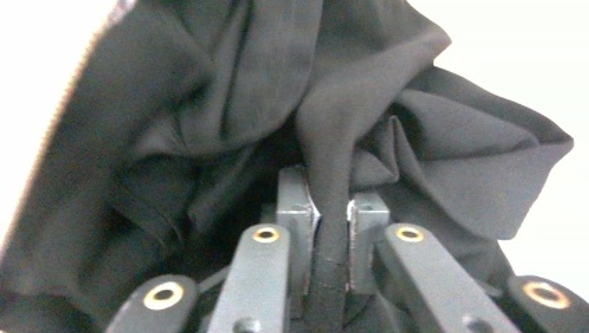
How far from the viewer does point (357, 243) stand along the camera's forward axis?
0.08 meters

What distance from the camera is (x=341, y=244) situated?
0.08 m

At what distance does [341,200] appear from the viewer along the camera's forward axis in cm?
8.3

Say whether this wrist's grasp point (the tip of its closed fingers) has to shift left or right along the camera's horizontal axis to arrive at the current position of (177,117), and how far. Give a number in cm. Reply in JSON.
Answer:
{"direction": "left", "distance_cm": 4.7}

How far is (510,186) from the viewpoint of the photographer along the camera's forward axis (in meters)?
0.15

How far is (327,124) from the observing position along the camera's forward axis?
0.09 m

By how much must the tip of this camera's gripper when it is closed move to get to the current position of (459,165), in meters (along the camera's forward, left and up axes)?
(0.027, -0.067, 0.008)

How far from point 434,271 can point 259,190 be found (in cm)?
6.6

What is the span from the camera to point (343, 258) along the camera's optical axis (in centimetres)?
8.1

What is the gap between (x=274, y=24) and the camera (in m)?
0.10

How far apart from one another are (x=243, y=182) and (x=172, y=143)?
2.7 cm

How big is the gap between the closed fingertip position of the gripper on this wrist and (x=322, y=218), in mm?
32

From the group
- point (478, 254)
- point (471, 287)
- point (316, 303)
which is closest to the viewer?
point (471, 287)

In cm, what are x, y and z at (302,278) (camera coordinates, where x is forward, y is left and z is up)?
(7.8, -0.2, -2.9)

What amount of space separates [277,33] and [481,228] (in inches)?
4.78

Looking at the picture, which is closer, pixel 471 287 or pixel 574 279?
pixel 471 287

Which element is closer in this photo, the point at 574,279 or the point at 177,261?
the point at 177,261

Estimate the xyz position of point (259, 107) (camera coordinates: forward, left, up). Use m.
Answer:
(0.097, 0.012, 0.019)

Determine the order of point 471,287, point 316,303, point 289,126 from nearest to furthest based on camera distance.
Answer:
1. point 471,287
2. point 316,303
3. point 289,126

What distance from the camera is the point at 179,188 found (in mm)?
103

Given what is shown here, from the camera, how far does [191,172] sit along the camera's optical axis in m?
0.10

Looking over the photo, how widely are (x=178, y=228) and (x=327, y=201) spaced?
54 mm

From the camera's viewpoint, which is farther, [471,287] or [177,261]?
[177,261]

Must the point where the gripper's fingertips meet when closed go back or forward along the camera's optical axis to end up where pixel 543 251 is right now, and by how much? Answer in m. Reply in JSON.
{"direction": "forward", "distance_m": 0.045}

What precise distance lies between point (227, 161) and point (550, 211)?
0.18 meters

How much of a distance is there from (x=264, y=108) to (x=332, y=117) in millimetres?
22

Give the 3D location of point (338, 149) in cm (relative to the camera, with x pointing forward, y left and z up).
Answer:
(8.7, -1.3, 0.5)
